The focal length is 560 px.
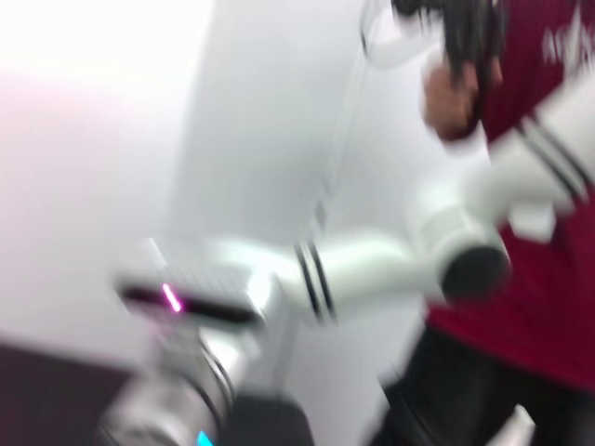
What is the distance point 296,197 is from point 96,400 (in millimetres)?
807

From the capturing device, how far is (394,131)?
143.6 cm

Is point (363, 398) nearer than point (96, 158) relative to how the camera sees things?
No

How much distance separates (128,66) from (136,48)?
0.03m

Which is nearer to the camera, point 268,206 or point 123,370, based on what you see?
point 123,370

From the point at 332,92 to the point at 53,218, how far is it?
79.9 cm

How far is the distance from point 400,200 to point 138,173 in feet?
2.65

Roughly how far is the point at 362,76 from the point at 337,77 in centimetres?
6.1

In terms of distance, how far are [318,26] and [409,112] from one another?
1.018 ft

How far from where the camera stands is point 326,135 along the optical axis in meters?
1.42

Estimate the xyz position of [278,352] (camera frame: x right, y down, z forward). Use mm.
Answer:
(-32, 310, 1381)

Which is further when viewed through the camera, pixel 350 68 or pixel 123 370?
pixel 350 68

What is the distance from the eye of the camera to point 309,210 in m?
1.44

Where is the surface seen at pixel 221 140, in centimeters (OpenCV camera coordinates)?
(-17.2, -21.0, 139.8)

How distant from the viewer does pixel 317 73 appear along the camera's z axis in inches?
55.03

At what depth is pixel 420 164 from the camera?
1.45 meters

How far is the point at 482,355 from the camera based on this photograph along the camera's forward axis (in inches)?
37.17

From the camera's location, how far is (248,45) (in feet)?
4.51

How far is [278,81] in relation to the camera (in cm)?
139.1

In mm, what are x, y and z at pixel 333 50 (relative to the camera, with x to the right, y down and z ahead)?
(103, -430, 1395)

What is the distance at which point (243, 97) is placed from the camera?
138.9cm
